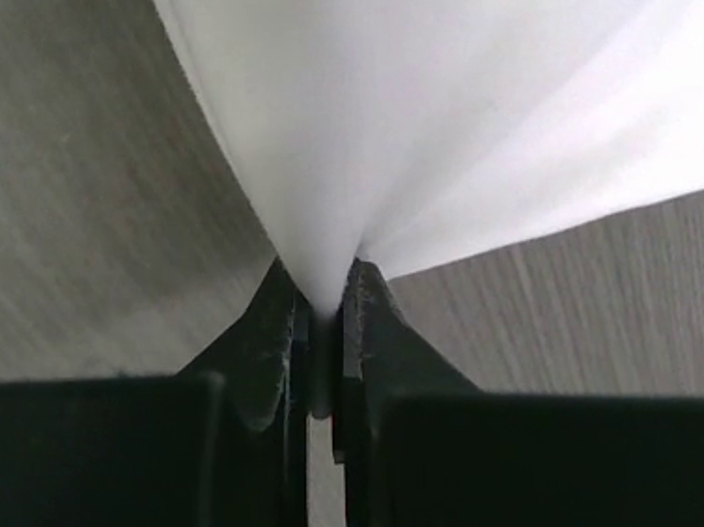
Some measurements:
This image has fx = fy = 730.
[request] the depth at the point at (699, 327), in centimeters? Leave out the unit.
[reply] 23.6
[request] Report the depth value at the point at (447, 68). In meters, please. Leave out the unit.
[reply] 0.154
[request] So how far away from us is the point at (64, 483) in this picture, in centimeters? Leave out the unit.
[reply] 3.3
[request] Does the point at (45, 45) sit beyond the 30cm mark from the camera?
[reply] nope
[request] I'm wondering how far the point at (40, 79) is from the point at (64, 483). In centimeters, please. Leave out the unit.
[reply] 10.9
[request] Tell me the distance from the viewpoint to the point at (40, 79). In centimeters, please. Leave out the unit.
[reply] 12.5
